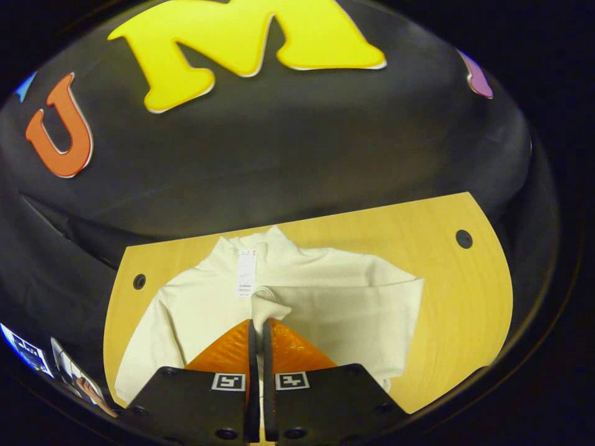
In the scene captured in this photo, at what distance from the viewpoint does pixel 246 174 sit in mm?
365

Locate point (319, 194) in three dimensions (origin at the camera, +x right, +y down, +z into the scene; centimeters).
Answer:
(5.0, -7.1, 43.7)

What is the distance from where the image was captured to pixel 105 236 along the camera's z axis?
0.458 meters

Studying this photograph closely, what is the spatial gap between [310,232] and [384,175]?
0.754 ft

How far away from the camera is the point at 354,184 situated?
1.383ft

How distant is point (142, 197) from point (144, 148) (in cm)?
15.8

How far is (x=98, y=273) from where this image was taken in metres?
0.516

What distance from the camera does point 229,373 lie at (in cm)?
6.4

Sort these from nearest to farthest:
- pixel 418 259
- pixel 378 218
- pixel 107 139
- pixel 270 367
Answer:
pixel 270 367
pixel 107 139
pixel 418 259
pixel 378 218

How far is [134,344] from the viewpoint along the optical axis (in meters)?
0.268

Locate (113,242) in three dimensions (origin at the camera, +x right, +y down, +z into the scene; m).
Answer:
(-0.665, 0.079, 0.488)

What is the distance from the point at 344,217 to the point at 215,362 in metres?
0.452

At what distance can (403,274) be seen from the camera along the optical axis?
1.071 feet

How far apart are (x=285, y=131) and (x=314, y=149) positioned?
66 mm

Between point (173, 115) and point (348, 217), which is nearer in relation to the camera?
point (173, 115)

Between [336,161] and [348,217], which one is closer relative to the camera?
[336,161]

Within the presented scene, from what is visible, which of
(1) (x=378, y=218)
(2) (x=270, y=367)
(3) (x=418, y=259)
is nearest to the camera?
(2) (x=270, y=367)

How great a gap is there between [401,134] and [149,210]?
0.606 m

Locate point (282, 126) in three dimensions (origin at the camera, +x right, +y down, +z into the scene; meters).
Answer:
(-0.017, -0.179, 0.289)

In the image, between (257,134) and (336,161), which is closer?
(257,134)

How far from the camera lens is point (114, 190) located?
322mm

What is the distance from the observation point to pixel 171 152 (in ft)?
0.952

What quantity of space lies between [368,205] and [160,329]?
603mm
